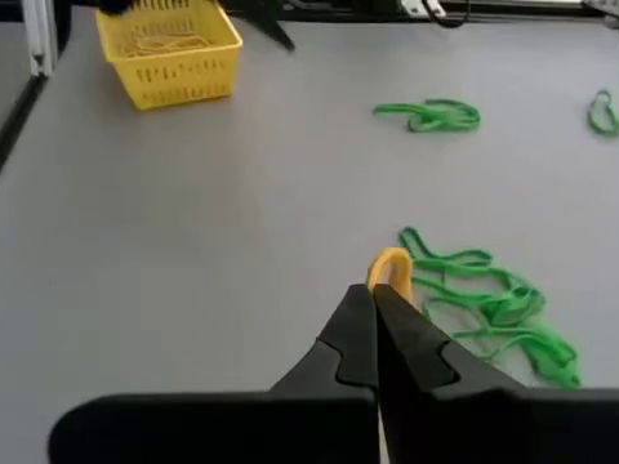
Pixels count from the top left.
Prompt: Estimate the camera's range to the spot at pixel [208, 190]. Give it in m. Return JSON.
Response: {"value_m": 0.339}

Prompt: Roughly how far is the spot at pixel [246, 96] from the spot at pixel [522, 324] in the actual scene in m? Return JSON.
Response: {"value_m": 0.323}

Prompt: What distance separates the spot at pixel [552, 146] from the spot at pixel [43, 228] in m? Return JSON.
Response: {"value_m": 0.450}

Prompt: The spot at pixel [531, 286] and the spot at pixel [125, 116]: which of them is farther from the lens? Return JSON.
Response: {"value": "spot at pixel [125, 116]"}

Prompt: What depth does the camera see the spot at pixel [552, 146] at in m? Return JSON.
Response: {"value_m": 0.406}

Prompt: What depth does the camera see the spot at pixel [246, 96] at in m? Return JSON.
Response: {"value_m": 0.426}

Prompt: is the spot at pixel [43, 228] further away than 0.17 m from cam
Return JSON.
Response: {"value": true}

